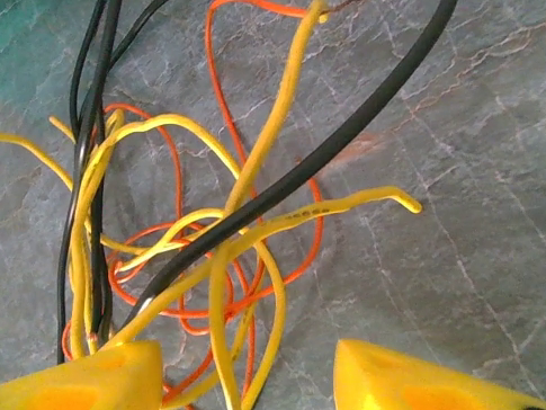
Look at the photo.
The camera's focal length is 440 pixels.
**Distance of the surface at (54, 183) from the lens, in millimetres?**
208

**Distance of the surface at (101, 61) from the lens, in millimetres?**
165

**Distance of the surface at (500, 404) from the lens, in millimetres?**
68

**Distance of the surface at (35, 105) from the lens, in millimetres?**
218

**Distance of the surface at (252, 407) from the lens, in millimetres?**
145

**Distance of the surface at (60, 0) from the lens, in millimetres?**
206

